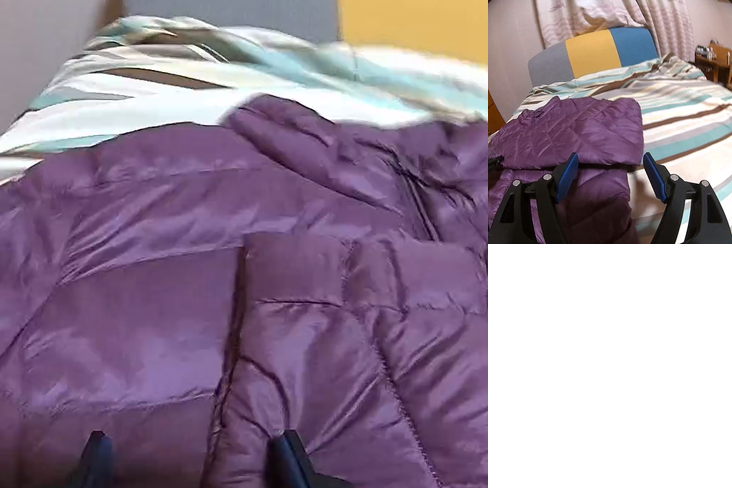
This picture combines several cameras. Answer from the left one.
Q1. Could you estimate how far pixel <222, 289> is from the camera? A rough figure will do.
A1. Around 16cm.

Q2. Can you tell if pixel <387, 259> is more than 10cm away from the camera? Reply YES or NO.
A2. YES.

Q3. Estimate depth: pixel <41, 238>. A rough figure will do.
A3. Around 18cm.

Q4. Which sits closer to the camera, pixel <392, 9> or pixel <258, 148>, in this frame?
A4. Pixel <258, 148>.

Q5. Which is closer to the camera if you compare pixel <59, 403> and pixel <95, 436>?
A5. Pixel <95, 436>.

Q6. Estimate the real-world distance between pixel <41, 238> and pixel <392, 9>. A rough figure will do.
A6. Around 78cm.

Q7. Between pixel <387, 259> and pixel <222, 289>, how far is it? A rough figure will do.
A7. Around 7cm.

